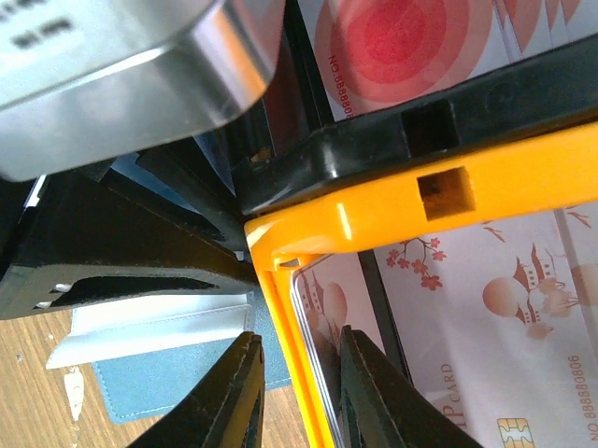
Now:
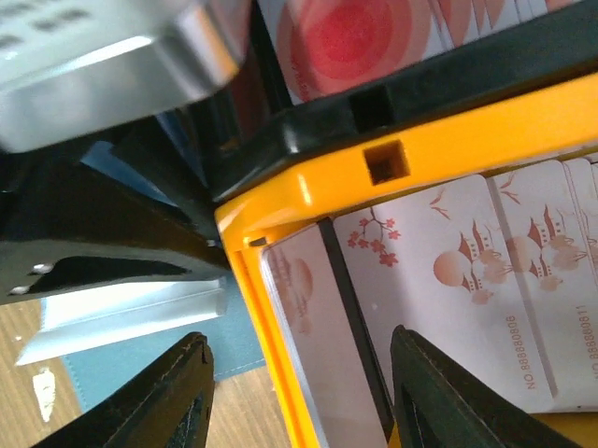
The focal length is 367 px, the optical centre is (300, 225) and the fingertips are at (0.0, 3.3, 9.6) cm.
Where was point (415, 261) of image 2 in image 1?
[462, 287]
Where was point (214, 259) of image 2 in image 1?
[242, 275]
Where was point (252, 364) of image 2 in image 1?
[279, 382]
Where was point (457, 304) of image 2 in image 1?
[509, 338]
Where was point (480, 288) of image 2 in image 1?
[538, 321]
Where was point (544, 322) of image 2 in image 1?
out of view
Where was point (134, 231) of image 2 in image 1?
[156, 252]
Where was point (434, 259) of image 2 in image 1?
[485, 286]
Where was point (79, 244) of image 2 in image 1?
[98, 266]
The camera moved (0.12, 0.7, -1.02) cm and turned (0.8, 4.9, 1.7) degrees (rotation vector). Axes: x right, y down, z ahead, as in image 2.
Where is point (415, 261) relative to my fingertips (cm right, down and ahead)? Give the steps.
In image 1: (462, 287)
Lens distortion: small
With the camera's turn undone = (462, 287) rotated by (-0.8, -4.9, -1.7) degrees = (428, 286)
Parallax in y = 286 - 261 = 25 px
Pixels from centre = 286 - 225 = 61 px
Depth = (focal length * move down - pixels from centre * move ahead) / parallax = (367 * 0.7 - 61 * (-1.02)) / 25 = (256.9 - (-62.22)) / 25 = 319.12 / 25 = 12.8 cm
Right of the camera = (x - centre x) * depth / focal length = (415 - 300) * 12.8 / 367 = 4.0 cm
Down from the camera = (y - centre y) * depth / focal length = (261 - 225) * 12.8 / 367 = 1.3 cm
From the fingertips = (right, down, depth) - fingertips = (4.0, 1.3, 12.8) - (0.0, 3.3, 9.6) = (4.0, -2.0, 3.2) cm
Between the fingers? no
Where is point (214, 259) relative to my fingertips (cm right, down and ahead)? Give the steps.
In image 1: (242, 275)
Lens distortion: small
With the camera's turn undone = (242, 275) rotated by (-0.8, -4.9, -1.7) degrees = (211, 283)
Parallax in y = 283 - 259 = 24 px
Pixels from centre = 283 - 225 = 58 px
Depth = (focal length * move down - pixels from centre * move ahead) / parallax = (367 * 0.7 - 58 * (-1.02)) / 24 = (256.9 - (-59.16)) / 24 = 316.06 / 24 = 13.2 cm
Right of the camera = (x - centre x) * depth / focal length = (214 - 300) * 13.2 / 367 = -3.1 cm
Down from the camera = (y - centre y) * depth / focal length = (259 - 225) * 13.2 / 367 = 1.2 cm
From the fingertips = (right, down, depth) - fingertips = (-3.1, 1.2, 13.2) - (0.0, 3.3, 9.6) = (-3.1, -2.1, 3.6) cm
Between the fingers? no
